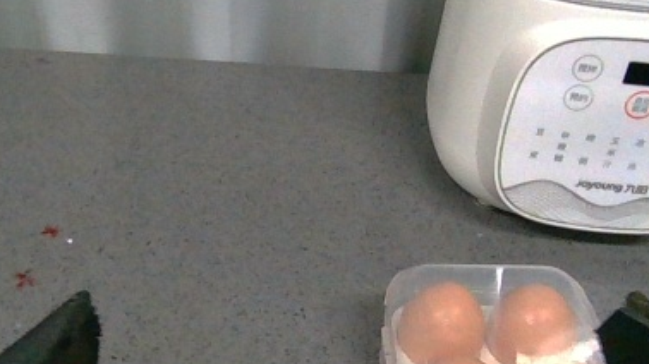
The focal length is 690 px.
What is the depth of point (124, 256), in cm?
43.3
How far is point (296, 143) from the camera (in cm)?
57.5
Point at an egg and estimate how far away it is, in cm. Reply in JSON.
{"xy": [440, 325], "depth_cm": 32.5}
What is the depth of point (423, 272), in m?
0.349
